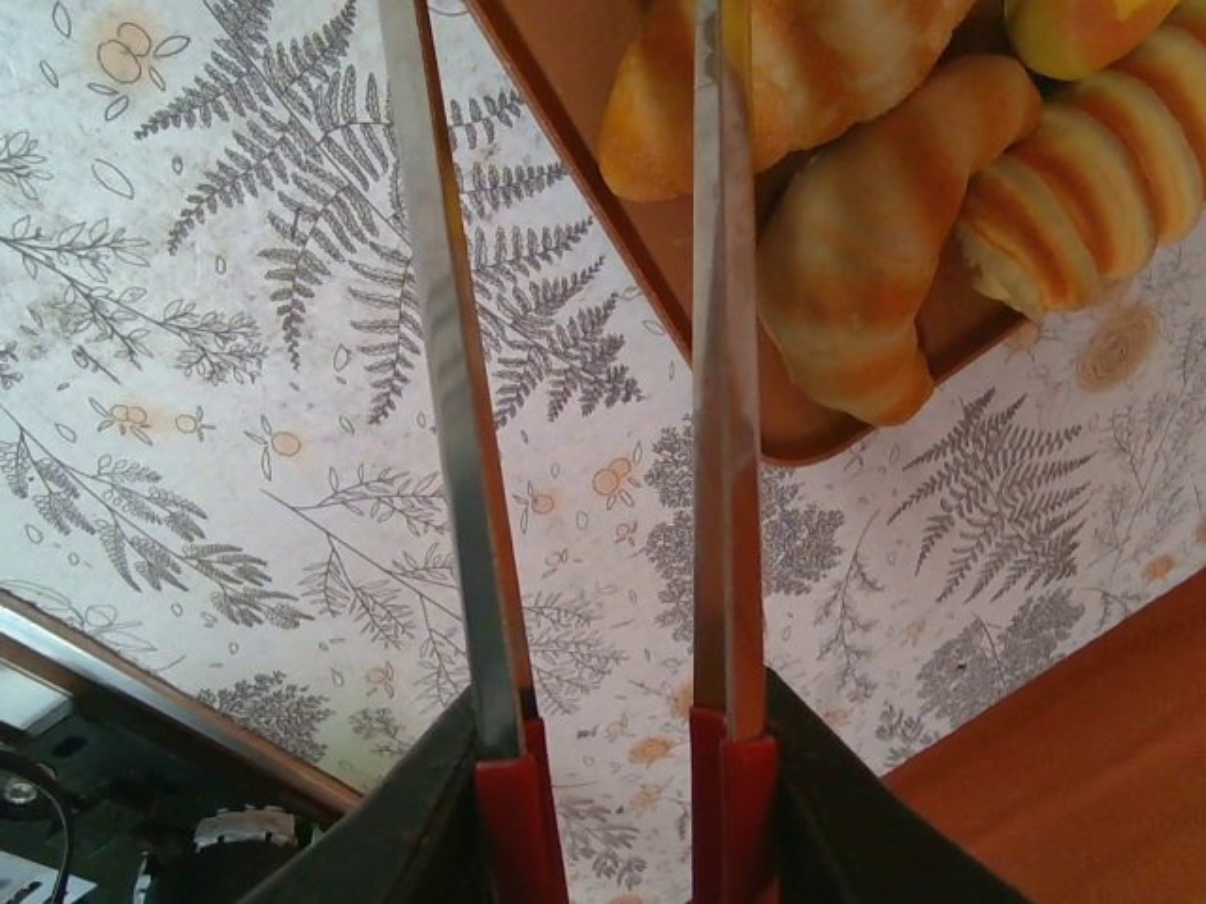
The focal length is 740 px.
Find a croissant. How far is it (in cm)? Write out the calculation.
Pixel: (856, 234)
Edge pixels: (814, 397), (944, 64)
Apparent span = sqrt((944 - 814)**2 + (397 - 64)**2) = 357 px
Physical span ~ 10.2 cm
Distance from the camera = focal length * physical span / apparent span = 740 * 10.2 / 357 = 21.1 cm
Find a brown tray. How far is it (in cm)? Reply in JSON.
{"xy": [558, 48], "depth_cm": 18.8}
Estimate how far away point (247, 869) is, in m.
0.265
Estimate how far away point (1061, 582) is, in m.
0.389
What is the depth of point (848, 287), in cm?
20.8
